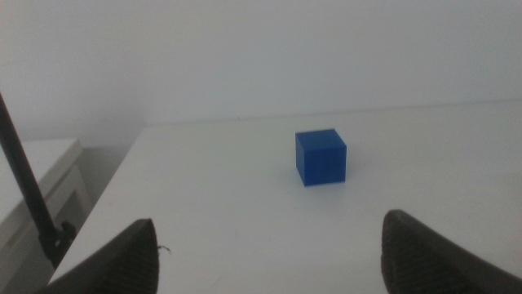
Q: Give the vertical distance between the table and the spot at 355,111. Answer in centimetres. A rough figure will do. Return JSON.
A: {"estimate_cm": 0}
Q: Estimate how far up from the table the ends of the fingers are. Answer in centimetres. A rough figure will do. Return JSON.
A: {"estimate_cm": 17}
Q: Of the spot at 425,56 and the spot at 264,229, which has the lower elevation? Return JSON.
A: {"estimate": "spot at 264,229"}
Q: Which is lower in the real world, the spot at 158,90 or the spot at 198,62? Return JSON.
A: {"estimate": "spot at 158,90"}
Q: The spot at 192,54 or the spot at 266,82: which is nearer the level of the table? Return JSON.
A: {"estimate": "spot at 266,82"}
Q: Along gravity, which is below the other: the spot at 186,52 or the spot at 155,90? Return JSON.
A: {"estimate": "spot at 155,90"}
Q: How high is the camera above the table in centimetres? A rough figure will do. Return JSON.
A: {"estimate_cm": 25}
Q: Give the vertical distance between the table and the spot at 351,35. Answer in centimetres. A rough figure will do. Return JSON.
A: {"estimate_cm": 13}
